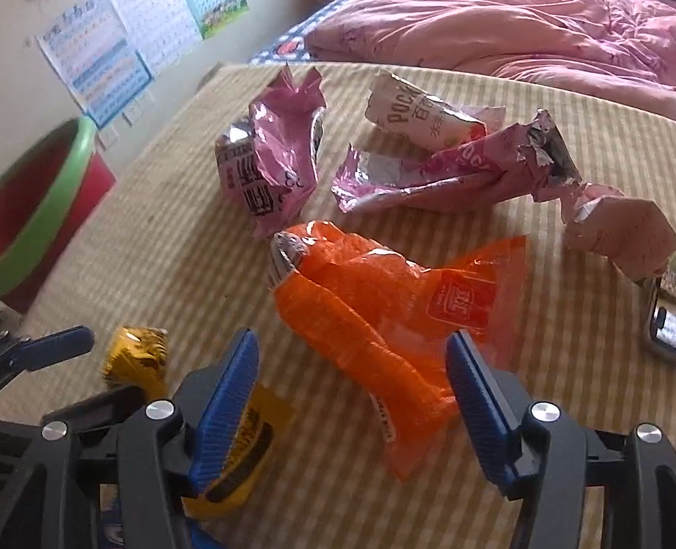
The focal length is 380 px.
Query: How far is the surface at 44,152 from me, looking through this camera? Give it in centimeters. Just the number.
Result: 38.1
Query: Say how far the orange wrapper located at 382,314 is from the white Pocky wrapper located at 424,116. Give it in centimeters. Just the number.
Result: 14.2
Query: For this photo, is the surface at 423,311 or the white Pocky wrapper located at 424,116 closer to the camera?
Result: surface at 423,311
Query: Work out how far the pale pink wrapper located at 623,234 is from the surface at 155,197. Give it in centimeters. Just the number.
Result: 34.0
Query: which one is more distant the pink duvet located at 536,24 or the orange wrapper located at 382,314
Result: pink duvet
